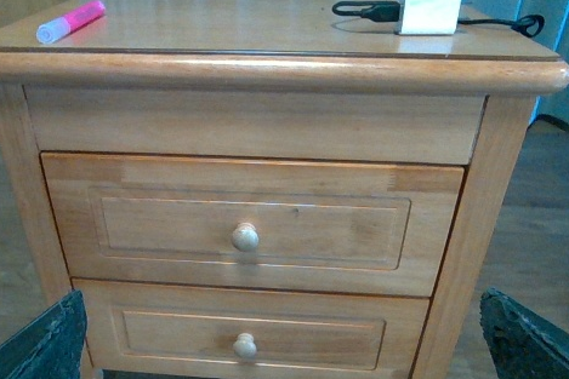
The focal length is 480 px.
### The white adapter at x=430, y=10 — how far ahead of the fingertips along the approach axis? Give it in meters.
0.35

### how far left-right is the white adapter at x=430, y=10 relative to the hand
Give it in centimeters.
right by 15

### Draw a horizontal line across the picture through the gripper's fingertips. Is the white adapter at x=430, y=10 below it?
no

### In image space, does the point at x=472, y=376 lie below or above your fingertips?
below

